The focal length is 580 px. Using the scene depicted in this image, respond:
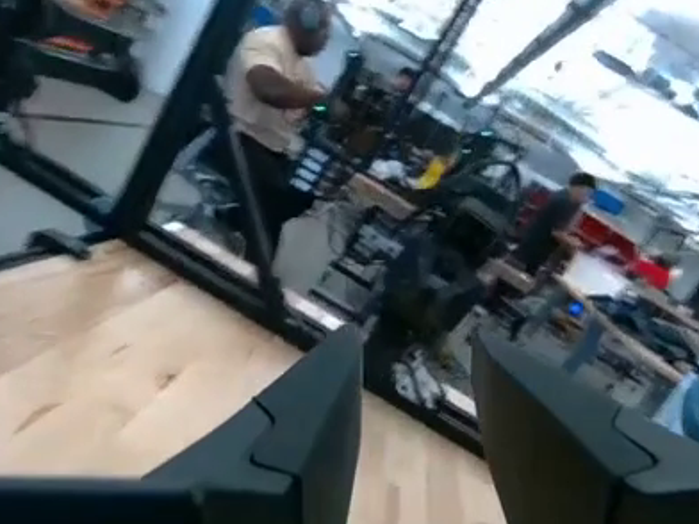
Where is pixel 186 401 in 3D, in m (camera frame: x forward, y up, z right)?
(0.492, -0.119, -0.139)

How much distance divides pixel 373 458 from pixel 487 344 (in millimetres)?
513

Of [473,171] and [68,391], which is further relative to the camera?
[473,171]

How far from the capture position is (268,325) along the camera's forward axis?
2.346 ft

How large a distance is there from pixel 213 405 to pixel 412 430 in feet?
0.881

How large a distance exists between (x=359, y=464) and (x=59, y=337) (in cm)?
29.1

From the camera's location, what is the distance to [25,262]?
55.0 centimetres

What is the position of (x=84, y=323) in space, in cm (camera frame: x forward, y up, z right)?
(51.3, -5.5, -23.5)

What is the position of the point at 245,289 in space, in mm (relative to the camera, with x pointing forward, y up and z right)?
(740, -35, -132)

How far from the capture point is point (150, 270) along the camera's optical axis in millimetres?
686

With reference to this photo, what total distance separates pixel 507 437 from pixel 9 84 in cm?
81.6

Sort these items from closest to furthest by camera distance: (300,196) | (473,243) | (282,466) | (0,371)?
1. (282,466)
2. (0,371)
3. (473,243)
4. (300,196)

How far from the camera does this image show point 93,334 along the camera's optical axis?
1.666 feet

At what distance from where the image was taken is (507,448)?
0.089m

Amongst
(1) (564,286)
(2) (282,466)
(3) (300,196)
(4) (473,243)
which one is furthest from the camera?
(1) (564,286)

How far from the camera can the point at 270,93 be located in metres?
2.286

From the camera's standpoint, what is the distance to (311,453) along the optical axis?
0.064 meters

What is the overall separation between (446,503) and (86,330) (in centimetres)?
38.1

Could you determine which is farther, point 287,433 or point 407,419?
point 407,419

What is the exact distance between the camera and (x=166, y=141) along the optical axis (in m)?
0.695

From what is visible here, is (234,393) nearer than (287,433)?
No

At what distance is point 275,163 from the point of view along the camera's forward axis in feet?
7.968
